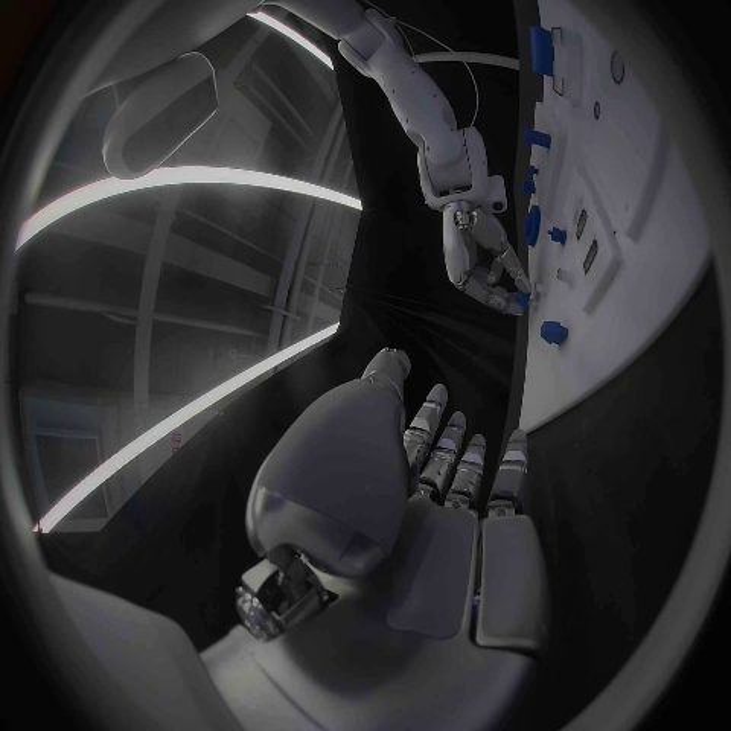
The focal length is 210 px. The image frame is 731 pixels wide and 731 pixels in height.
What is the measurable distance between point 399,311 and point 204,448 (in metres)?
1.233

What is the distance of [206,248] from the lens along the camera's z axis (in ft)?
4.912

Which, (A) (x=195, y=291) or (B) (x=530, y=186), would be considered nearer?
(B) (x=530, y=186)

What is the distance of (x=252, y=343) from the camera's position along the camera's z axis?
2.279 meters

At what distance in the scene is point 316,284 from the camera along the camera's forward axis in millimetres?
2955

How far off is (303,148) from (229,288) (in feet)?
5.989

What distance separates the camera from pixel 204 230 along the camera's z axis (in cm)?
146.8

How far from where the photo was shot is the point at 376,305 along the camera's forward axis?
144.6 centimetres

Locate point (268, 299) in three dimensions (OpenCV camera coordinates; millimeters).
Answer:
(-1244, -684, 2335)

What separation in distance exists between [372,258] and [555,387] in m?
1.543

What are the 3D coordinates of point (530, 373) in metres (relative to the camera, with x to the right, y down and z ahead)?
(0.218, 0.006, 0.228)

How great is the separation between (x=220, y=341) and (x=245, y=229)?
1.035m

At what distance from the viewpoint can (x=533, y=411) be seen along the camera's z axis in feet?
0.648

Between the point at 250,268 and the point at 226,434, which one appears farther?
the point at 250,268

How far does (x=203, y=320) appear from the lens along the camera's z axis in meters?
1.686

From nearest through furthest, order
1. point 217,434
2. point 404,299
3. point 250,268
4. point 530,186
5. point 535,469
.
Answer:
point 535,469, point 530,186, point 217,434, point 404,299, point 250,268

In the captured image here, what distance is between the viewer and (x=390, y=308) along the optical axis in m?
1.377

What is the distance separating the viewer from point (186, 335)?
1571 millimetres

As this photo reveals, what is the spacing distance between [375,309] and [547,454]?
1.362 metres

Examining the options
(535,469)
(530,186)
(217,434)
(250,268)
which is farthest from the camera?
(250,268)

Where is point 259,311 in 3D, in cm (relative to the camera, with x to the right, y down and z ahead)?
(-132.5, -55.0, 226.2)

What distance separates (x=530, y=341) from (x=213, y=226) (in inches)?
96.95

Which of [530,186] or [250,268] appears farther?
[250,268]
